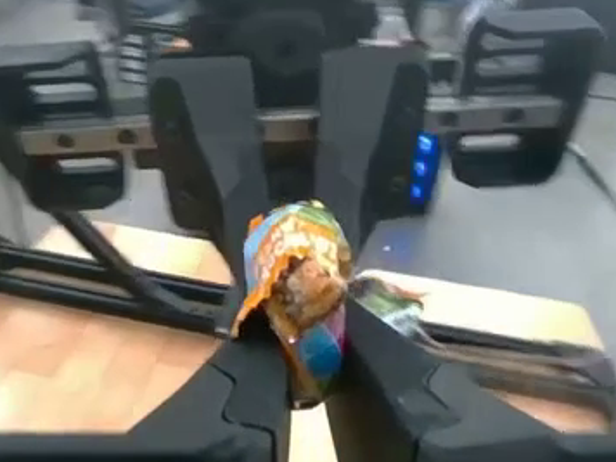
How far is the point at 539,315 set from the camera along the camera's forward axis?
74.7 centimetres

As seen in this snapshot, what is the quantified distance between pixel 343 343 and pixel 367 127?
0.218 feet

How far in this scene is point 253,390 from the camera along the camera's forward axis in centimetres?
6.7

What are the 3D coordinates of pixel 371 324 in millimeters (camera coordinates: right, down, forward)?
(10, 15, 89)

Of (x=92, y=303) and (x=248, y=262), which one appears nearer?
(x=248, y=262)

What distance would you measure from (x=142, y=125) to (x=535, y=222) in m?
2.97

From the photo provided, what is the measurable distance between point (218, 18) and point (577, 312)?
28.87 inches

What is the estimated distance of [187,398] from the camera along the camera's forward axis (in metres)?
0.06

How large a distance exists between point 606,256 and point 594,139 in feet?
5.43

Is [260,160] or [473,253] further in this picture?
[473,253]

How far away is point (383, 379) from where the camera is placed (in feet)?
0.24

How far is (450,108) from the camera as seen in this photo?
0.617 feet

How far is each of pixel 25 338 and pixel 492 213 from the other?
105.03 inches

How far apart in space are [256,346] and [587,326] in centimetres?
76.1

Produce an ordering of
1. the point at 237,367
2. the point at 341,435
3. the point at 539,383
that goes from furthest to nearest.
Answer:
the point at 539,383, the point at 341,435, the point at 237,367

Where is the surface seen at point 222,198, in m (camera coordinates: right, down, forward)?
(-0.022, -0.008, 0.139)

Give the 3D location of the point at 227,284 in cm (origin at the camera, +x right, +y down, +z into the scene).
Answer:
(-10.2, 6.7, 69.4)

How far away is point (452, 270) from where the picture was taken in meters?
2.42

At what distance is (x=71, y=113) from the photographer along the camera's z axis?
17.9 cm

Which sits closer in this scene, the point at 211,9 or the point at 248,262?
the point at 248,262

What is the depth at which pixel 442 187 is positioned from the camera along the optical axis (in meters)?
3.15

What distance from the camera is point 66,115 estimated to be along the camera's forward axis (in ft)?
0.59

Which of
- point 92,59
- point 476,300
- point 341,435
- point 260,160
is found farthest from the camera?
point 476,300
